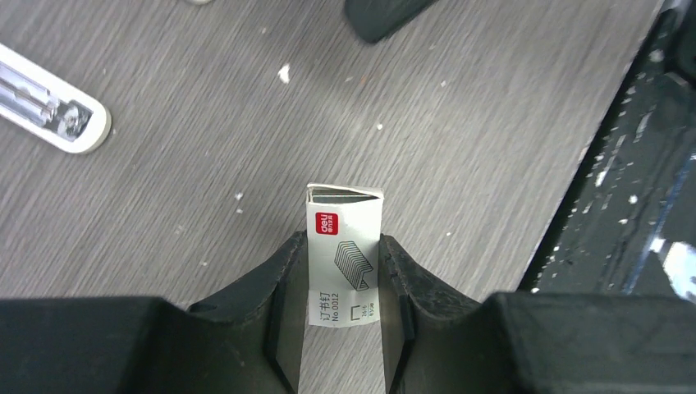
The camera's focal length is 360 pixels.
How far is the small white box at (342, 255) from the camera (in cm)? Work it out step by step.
Real span ≈ 5.5 cm
Endpoints: (340, 327), (345, 187)
Span in the image = sqrt((345 - 340)^2 + (327 - 187)^2) = 140 px
Depth = focal length * real span / span in the image = 360 * 5.5 / 140 = 14.1 cm
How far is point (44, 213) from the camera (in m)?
0.183
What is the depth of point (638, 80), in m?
0.242
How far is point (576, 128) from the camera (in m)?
0.234
